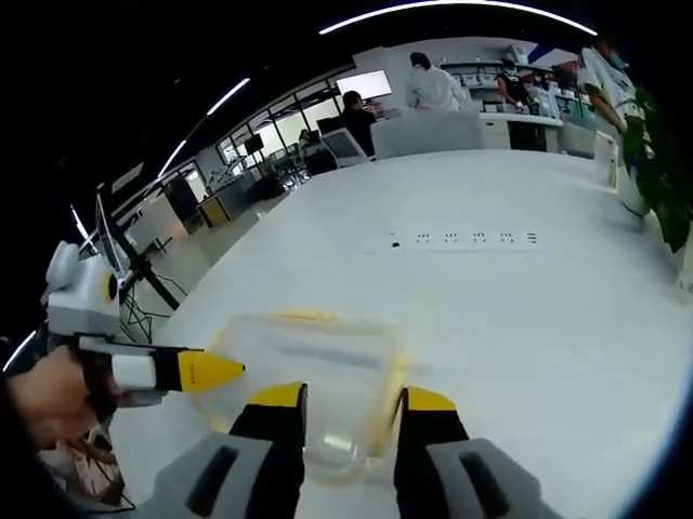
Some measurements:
The outlet strip at <465, 238> appears at a camera distance of 294 mm.
The distance from the camera to the surface at <481, 187> is 400 mm.
The surface at <420, 100> appears at a camera distance of 1466 mm.
Seen from the camera, the surface at <309, 123> lies at a depth of 4515 mm.
From the lens, the surface at <495, 159> is about 524 mm away.
The surface at <225, 193> sits 4001 mm from the camera.
Of the surface at <324, 156> and the surface at <423, 366>, the one farther from the camera is the surface at <324, 156>.
